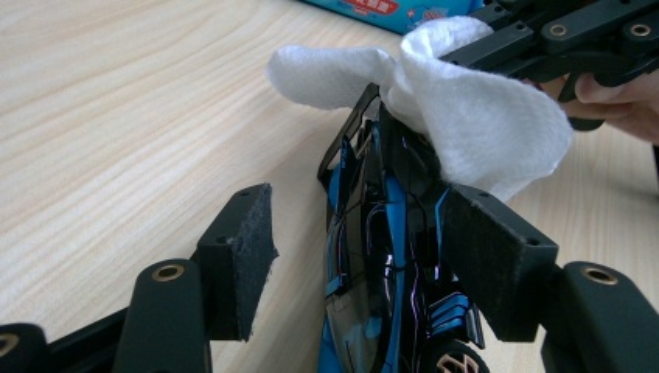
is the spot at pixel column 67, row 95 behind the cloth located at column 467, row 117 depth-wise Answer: yes
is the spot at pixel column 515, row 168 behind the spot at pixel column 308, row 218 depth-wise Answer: no
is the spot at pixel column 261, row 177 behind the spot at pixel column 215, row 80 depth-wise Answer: no
